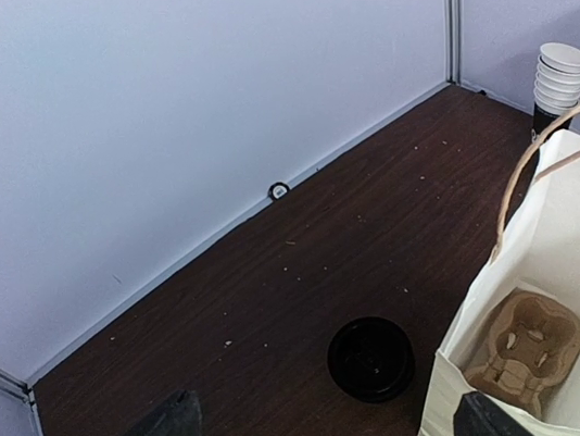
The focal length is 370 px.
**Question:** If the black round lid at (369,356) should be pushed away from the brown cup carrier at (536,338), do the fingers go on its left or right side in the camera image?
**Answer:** right

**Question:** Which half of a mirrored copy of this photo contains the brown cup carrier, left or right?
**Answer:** left

